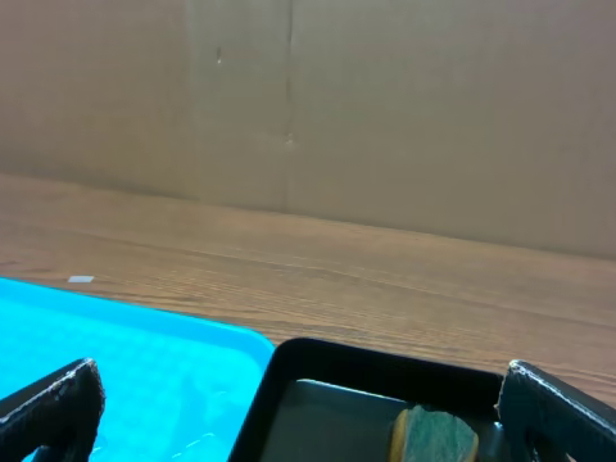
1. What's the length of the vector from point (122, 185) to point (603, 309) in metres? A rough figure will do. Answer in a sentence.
As the crow flies, point (122, 185) to point (603, 309) is 0.72 m.
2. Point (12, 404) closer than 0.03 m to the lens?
nope
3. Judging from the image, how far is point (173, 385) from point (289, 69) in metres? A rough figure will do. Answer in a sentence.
From point (173, 385) to point (289, 69) it is 0.43 m.
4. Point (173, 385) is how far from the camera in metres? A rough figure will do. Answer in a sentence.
Along the camera's viewing axis, point (173, 385) is 0.33 m out.
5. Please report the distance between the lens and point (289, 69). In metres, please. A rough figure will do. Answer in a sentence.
The camera is separated from point (289, 69) by 0.57 m.
